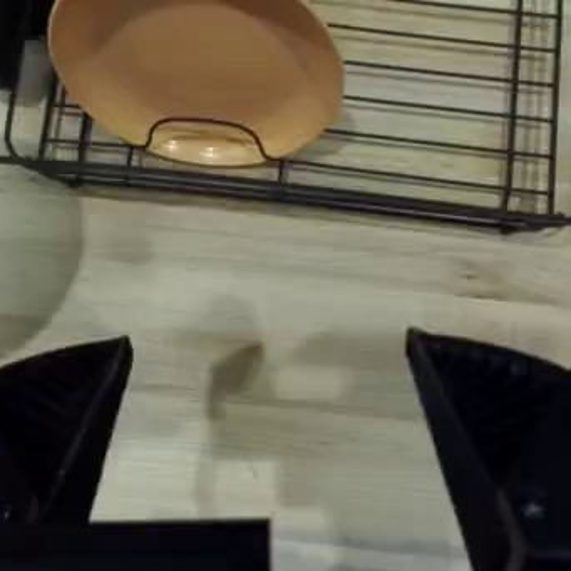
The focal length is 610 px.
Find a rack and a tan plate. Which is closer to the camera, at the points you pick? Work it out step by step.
Rack: pixel (484, 77), depth ≈ 46.7 cm
Tan plate: pixel (203, 76), depth ≈ 40.1 cm
Comparison: 40.1 < 46.7
Closer to the camera: tan plate
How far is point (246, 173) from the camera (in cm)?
46.0
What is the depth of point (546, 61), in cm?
47.1
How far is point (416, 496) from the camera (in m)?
0.428
